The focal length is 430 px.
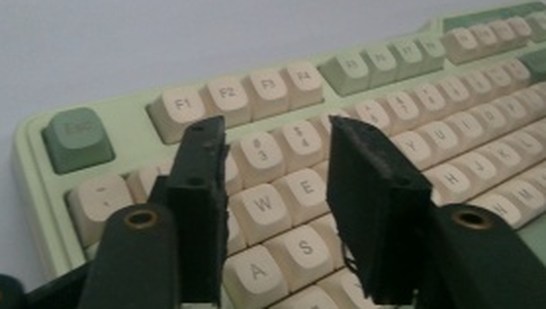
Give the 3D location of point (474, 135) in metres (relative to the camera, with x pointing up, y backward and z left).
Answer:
(0.008, -0.197, -0.089)

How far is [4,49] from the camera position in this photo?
19.5cm

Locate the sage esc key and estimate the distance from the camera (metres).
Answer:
[77, 139], 0.127 metres

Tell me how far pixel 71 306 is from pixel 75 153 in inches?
2.87

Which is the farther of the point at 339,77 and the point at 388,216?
the point at 339,77

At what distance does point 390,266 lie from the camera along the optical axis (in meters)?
0.078

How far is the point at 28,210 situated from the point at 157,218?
89mm

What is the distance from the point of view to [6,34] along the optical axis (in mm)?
202

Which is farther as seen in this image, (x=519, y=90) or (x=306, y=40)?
(x=306, y=40)

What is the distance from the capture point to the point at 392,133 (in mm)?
188

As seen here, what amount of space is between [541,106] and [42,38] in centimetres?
25.9

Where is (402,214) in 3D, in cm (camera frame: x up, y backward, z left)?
(-1.0, -7.6, -2.2)

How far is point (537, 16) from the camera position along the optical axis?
28.2 centimetres

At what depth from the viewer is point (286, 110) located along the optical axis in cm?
17.5

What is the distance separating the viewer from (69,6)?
0.229 m

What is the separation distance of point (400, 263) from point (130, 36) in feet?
0.653

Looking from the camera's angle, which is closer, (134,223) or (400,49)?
(134,223)

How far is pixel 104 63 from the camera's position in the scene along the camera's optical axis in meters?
0.208
